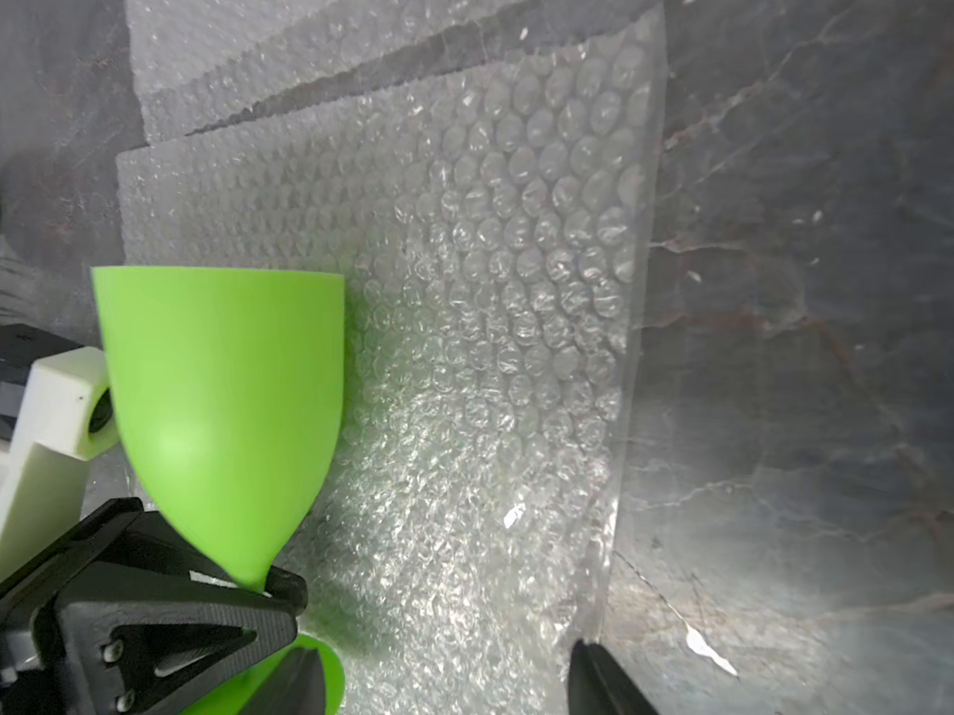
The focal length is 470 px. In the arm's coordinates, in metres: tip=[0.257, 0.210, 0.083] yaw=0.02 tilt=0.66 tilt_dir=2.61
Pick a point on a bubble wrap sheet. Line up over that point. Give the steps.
Bubble wrap sheet: at (465, 187)
Where the gripper would land: (575, 536)
Gap right in the image ~ -0.042 m
Gap up in the image ~ 0.109 m
Image right, in the arm's axes = (cos(yaw), sin(yaw)) = (cos(0.02), sin(0.02)) = (1.000, 0.020)
Image up, in the arm's axes = (-sin(yaw), cos(yaw)) = (-0.020, 1.000)
Move = gap right * image right + gap up * image up = -0.042 * (1.000, 0.020) + 0.109 * (-0.020, 1.000) = (-0.044, 0.108) m
New position = tip + move = (0.257, 0.210) + (-0.044, 0.108) = (0.213, 0.318) m
Distance to move = sqrt((-0.044)**2 + 0.108**2) = 0.117 m
Lined up before the move (within 0.02 m)? 0.117 >= 0.02, so no
